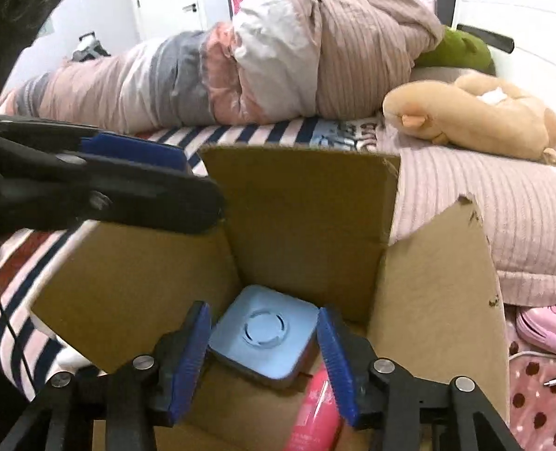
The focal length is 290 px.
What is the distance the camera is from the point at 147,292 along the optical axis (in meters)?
0.169

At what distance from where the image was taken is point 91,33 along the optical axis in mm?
1819

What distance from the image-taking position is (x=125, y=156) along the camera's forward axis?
13.5 cm

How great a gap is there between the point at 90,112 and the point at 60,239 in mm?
410

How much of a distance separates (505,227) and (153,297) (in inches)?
12.64

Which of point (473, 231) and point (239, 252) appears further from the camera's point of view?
point (239, 252)

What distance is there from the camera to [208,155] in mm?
187

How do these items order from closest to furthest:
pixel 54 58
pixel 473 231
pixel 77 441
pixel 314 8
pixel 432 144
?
pixel 77 441, pixel 473 231, pixel 432 144, pixel 314 8, pixel 54 58

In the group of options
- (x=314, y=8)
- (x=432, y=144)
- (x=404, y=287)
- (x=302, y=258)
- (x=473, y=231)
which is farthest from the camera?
(x=314, y=8)

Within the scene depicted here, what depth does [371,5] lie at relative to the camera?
1.456 feet

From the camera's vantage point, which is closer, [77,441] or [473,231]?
[77,441]

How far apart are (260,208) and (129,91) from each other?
599 mm

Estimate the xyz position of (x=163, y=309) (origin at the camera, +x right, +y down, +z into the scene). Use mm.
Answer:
(-80, 59, 183)

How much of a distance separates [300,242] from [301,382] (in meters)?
0.122

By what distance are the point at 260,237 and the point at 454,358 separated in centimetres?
16.9

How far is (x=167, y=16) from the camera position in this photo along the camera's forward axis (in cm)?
243.8

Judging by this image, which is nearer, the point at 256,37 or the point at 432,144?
the point at 432,144

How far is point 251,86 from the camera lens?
55.5cm

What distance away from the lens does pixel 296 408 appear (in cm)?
20.1

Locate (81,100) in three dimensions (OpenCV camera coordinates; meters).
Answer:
(-0.517, -0.346, 0.579)

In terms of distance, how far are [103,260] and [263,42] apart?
0.513 metres

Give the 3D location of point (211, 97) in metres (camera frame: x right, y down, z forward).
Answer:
(-0.148, -0.293, 0.593)

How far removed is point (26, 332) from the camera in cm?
25.3
